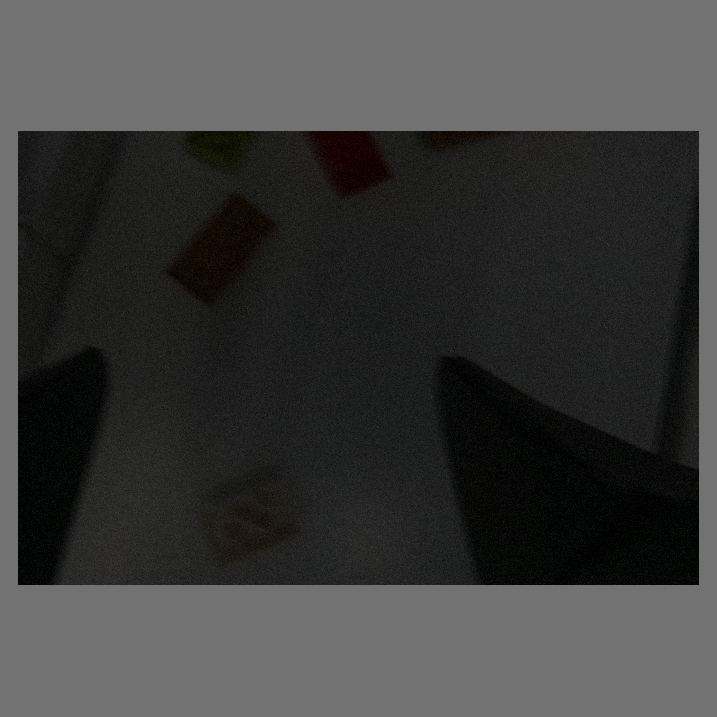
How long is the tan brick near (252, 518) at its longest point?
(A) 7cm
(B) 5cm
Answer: (B)
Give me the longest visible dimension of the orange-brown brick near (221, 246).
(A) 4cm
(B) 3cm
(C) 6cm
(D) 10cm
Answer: (C)
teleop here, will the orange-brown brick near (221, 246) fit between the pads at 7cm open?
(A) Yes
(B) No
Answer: (A)
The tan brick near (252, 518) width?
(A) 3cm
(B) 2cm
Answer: (A)
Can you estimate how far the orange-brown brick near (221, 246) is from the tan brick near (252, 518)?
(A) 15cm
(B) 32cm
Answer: (A)
